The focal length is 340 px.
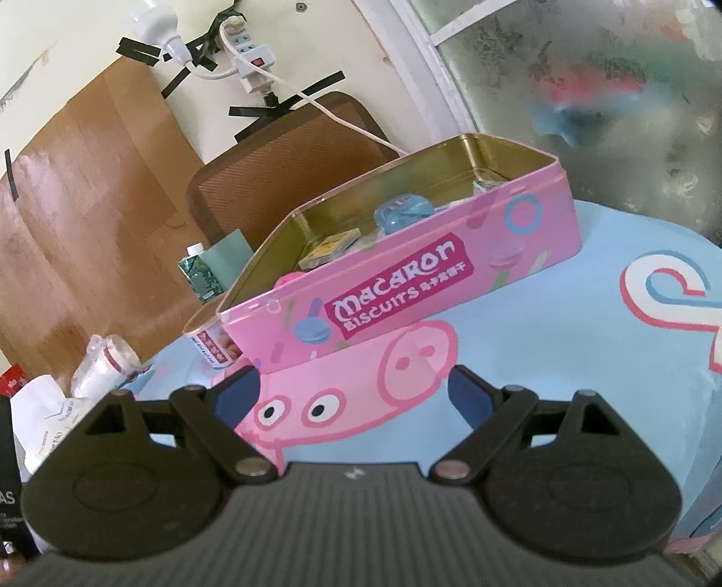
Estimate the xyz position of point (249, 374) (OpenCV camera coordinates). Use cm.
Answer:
(-3.9, 3.0, 11.6)

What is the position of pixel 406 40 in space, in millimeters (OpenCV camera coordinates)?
(92, -458, 484)

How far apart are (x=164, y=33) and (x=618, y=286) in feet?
2.07

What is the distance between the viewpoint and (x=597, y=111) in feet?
0.91

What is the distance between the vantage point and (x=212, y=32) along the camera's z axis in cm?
40.0

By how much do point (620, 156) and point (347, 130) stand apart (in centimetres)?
42.6

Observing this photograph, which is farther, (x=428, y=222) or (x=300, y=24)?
(x=300, y=24)

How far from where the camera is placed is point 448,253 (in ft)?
0.68

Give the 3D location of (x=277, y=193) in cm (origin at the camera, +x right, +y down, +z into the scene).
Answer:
(-13.3, -16.5, 53.8)

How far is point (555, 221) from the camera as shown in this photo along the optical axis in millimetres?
191

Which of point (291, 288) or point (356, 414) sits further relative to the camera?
point (291, 288)

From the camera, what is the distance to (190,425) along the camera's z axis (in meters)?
0.07

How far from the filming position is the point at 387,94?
21.60 inches

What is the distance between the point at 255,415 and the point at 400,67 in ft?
1.99

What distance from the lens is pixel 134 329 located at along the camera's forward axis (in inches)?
22.25

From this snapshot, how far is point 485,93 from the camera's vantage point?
1.470 ft

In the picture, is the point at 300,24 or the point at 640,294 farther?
the point at 300,24

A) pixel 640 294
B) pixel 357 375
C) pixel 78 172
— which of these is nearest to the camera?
pixel 640 294

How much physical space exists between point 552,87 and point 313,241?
1.361 ft

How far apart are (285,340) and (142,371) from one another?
15.73 inches

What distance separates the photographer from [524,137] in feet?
1.44

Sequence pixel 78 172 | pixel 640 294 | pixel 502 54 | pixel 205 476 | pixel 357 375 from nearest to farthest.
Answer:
1. pixel 205 476
2. pixel 640 294
3. pixel 357 375
4. pixel 502 54
5. pixel 78 172

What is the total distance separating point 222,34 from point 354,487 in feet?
1.91
